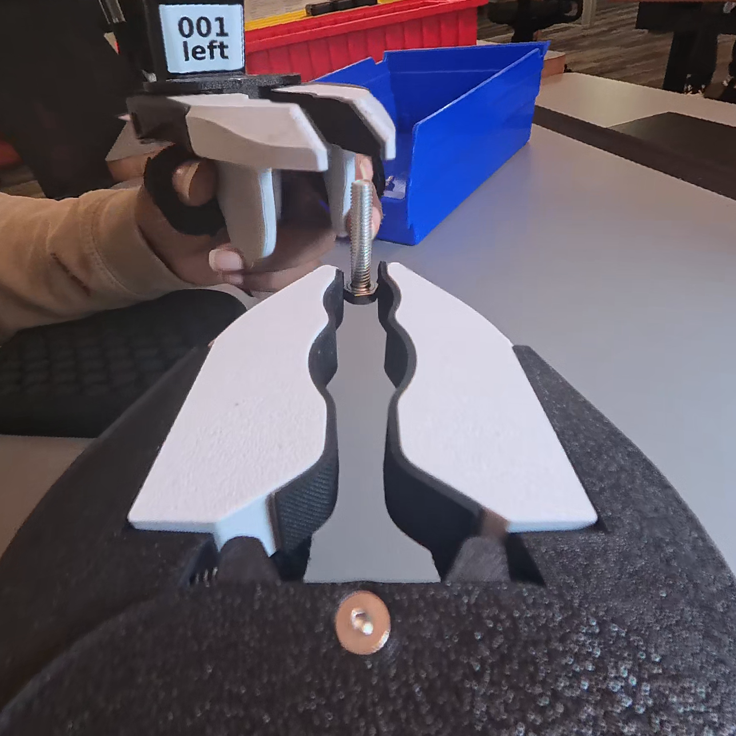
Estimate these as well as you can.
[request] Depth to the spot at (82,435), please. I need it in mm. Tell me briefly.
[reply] Somewhere near 275 millimetres.
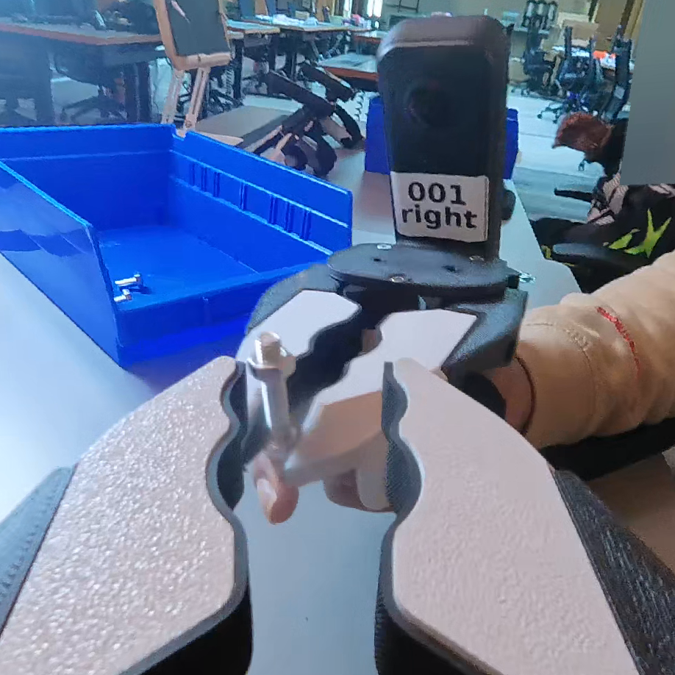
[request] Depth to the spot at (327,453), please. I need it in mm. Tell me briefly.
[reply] Somewhere near 148 millimetres.
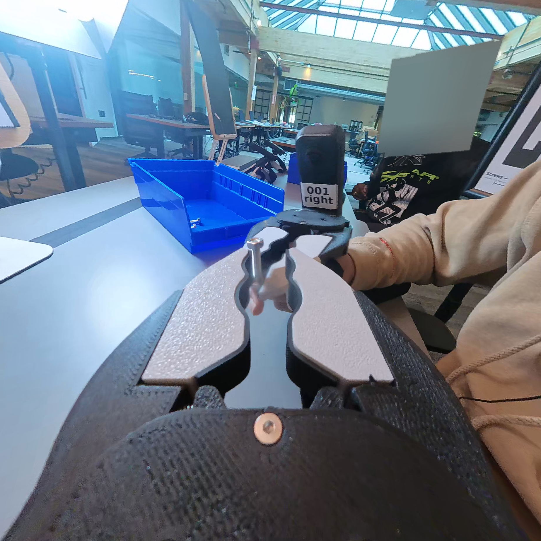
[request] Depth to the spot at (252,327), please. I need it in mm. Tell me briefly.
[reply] Somewhere near 295 millimetres.
